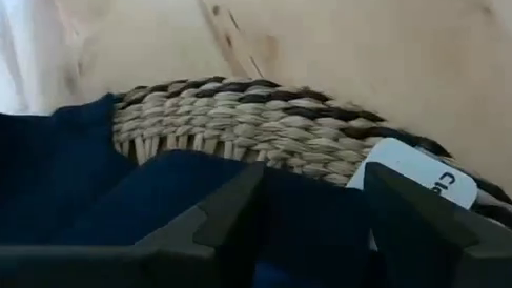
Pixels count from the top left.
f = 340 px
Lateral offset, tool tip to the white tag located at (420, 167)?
right by 2.9 cm

